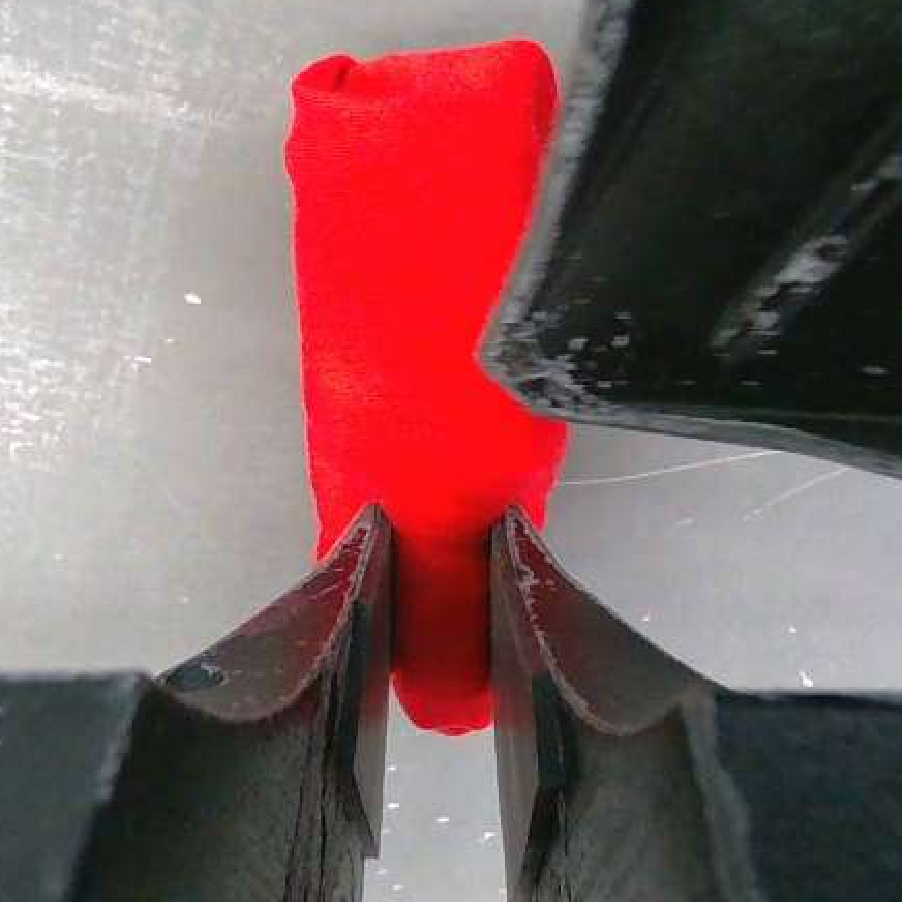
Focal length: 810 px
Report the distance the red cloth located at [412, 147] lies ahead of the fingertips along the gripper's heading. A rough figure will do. The red cloth located at [412, 147] is 2 centimeters ahead.
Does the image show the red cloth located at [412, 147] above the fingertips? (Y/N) Y.
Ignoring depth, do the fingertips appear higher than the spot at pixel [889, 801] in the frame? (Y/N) Y.
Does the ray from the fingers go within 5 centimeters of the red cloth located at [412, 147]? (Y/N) N.
